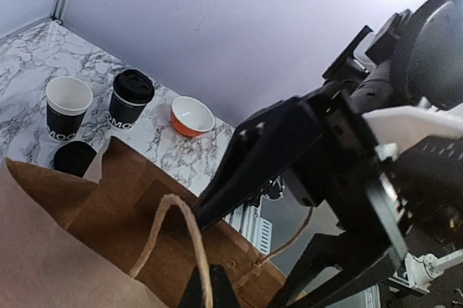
I'm about to grab the black lid at 133,86. How wide is it (metres)?
0.085 meters.
Could you estimate how far the black lid at 133,86 is from the camera (metres)?
0.542 meters.
